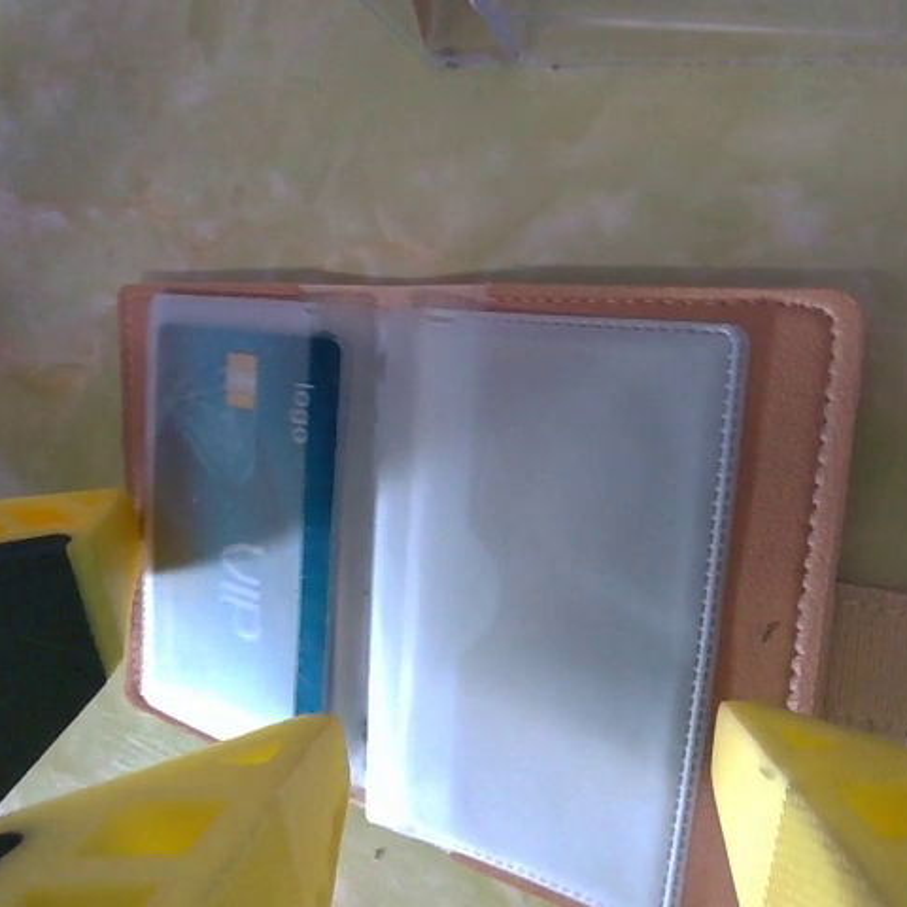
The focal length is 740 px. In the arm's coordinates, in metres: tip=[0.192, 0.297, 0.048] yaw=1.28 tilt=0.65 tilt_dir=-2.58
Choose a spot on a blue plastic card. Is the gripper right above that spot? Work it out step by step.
Blue plastic card: pixel (237, 530)
Where the gripper would land: (614, 678)
Error right in the picture ~ -0.084 m
Error up in the picture ~ 0.021 m
Picture right, in the arm's axes = (cos(yaw), sin(yaw)) = (cos(1.28), sin(1.28)) = (0.287, 0.958)
Picture up, in the arm's axes = (-sin(yaw), cos(yaw)) = (-0.958, 0.287)
Move = error right * picture right + error up * picture up = -0.084 * (0.287, 0.958) + 0.021 * (-0.958, 0.287) = (-0.044, -0.074) m
Target = tip + move = (0.192, 0.297) + (-0.044, -0.074) = (0.148, 0.223) m
Length of the move = sqrt((-0.044)**2 + (-0.074)**2) = 0.086 m
Lined up (within 0.02 m)? 0.086 >= 0.02, so no
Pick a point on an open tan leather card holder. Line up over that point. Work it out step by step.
Open tan leather card holder: pixel (794, 473)
Where the gripper would land: (614, 678)
Error right in the picture ~ 0.027 m
Error up in the picture ~ 0.033 m
Picture right, in the arm's axes = (cos(yaw), sin(yaw)) = (cos(1.28), sin(1.28)) = (0.287, 0.958)
Picture up, in the arm's axes = (-sin(yaw), cos(yaw)) = (-0.958, 0.287)
Move = error right * picture right + error up * picture up = 0.027 * (0.287, 0.958) + 0.033 * (-0.958, 0.287) = (-0.024, 0.035) m
Target = tip + move = (0.192, 0.297) + (-0.024, 0.035) = (0.168, 0.332) m
Length of the move = sqrt((-0.024)**2 + 0.035**2) = 0.042 m
Lined up before moving (within 0.02 m)? 0.042 >= 0.02, so no
